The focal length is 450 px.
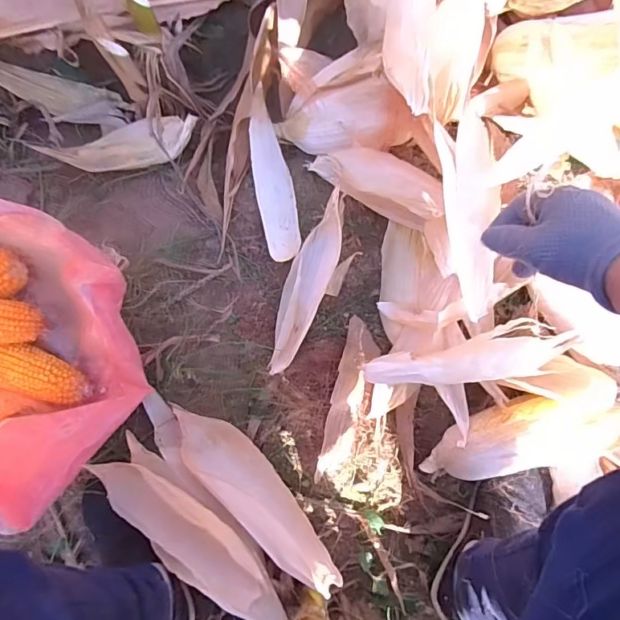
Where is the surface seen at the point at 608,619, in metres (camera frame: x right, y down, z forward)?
(0.171, 0.177, 0.258)

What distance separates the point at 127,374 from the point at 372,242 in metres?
0.38

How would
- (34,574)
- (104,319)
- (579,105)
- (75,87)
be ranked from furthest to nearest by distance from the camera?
(75,87)
(104,319)
(579,105)
(34,574)

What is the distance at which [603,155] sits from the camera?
0.43 metres

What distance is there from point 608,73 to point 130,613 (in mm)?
713

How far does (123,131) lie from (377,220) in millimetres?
394

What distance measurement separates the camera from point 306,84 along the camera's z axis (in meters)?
0.59

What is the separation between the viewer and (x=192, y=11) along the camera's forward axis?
0.62m

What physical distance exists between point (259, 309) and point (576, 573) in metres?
0.45

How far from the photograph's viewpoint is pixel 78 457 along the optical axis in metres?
0.53

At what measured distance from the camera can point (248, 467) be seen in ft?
2.01

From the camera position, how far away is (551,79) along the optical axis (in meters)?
0.49

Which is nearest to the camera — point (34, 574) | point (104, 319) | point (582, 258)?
point (582, 258)

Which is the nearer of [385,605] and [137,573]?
[137,573]

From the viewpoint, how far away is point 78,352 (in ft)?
2.06

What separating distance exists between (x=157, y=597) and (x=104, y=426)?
19.9 centimetres

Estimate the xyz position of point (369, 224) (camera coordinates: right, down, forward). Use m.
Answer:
(0.082, -0.117, 0.614)

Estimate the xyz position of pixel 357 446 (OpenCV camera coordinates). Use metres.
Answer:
(0.064, 0.183, 0.601)

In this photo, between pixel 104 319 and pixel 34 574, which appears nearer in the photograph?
pixel 34 574

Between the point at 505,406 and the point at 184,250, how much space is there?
18.14 inches

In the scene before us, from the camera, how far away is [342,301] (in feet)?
2.02

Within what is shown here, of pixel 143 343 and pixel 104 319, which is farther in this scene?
pixel 143 343

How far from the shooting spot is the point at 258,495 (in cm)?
59.0
